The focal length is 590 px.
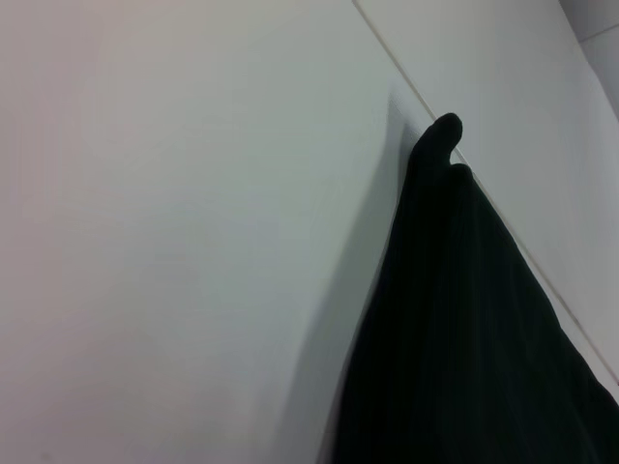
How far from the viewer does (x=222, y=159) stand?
19.8 centimetres

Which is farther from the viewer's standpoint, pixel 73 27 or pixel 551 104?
pixel 551 104

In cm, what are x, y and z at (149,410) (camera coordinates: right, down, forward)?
(-3.9, 4.4, 15.1)

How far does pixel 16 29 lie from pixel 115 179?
44 millimetres

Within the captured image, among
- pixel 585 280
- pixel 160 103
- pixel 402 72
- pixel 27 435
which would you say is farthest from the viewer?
pixel 585 280

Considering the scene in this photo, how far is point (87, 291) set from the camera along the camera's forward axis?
14.6 centimetres

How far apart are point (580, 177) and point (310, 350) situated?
1.710ft

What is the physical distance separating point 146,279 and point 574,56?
791mm

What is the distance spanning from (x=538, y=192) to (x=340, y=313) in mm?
323

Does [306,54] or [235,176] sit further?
[306,54]

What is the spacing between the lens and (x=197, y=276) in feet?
0.57

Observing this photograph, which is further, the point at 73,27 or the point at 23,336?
the point at 73,27

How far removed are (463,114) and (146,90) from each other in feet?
0.89

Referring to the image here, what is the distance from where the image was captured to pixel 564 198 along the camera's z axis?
551 mm

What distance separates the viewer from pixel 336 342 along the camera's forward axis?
0.22 m

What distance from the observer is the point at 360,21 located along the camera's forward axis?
31.3cm

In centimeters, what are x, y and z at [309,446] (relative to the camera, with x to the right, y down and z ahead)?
(0.2, 6.9, 19.3)

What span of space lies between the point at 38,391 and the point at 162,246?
5.2cm

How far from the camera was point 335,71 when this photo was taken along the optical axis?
0.906ft

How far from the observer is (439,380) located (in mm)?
214

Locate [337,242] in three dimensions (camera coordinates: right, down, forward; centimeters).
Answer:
(1.4, 0.3, 23.9)

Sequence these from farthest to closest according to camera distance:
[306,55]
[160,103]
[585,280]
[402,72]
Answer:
[585,280]
[402,72]
[306,55]
[160,103]

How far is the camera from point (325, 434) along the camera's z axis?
7.93 inches
